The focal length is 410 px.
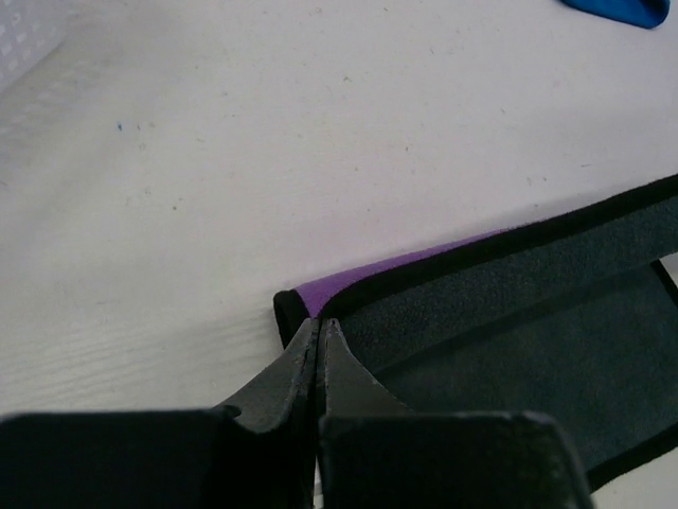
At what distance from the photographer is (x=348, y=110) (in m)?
0.297

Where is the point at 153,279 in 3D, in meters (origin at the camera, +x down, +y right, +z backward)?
(0.012, -0.105, -0.224)

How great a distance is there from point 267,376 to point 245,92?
23.9 cm

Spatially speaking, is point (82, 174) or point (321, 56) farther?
point (321, 56)

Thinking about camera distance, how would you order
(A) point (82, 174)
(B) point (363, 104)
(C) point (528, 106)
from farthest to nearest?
(C) point (528, 106)
(B) point (363, 104)
(A) point (82, 174)

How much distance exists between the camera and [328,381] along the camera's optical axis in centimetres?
9.0

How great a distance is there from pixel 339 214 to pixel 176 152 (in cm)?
10.8

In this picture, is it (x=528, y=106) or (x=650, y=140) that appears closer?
(x=528, y=106)

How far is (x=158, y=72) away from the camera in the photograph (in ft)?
0.881

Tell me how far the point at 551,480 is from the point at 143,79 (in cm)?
30.6

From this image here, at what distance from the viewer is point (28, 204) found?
221 mm

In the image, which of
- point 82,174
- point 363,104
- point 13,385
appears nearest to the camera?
point 13,385

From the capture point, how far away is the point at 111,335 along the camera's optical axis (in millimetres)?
209

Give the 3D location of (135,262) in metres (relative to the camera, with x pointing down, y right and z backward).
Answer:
(0.002, -0.115, -0.225)

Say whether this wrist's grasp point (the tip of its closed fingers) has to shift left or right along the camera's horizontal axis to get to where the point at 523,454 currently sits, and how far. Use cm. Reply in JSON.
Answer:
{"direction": "right", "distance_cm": 2.2}

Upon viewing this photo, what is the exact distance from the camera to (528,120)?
34.0 cm

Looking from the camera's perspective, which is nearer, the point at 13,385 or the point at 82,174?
the point at 13,385

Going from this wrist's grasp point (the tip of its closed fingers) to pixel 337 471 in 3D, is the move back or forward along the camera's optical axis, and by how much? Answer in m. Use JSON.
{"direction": "back", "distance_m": 0.117}

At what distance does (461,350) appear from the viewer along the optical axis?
0.249 m

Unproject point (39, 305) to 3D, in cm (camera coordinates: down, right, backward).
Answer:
(2.4, -15.4, -20.6)

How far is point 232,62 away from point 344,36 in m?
0.093

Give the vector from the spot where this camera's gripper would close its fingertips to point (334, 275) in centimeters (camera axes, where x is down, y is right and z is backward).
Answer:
(-1.4, 0.1, -10.1)

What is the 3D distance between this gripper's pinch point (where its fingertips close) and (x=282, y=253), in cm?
10.7

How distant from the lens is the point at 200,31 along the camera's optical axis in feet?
0.947

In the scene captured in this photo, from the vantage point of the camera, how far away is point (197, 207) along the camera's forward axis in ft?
0.801

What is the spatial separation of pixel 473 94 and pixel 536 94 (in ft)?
0.214

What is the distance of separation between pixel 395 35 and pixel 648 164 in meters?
0.249
